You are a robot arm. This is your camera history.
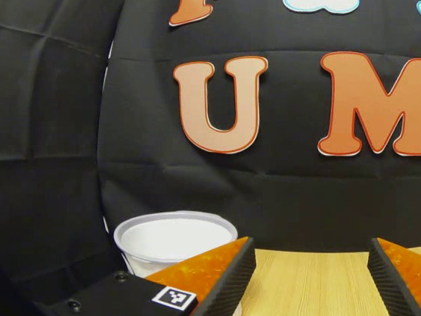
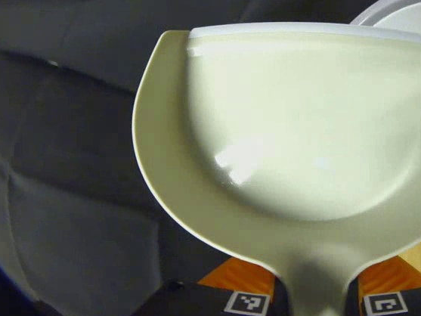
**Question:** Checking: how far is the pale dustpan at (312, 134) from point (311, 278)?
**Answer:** 0.088 m

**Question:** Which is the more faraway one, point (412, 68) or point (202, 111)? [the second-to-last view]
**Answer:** point (202, 111)

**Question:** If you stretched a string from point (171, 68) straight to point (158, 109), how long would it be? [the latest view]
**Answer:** 0.032 m

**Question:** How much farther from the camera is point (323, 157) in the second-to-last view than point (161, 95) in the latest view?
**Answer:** 0.428 m

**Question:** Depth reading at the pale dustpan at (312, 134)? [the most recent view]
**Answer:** 0.127 m

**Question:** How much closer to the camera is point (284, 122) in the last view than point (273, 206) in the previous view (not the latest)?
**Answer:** 0.536 m

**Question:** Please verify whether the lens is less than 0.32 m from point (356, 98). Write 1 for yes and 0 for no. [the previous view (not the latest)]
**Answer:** 0

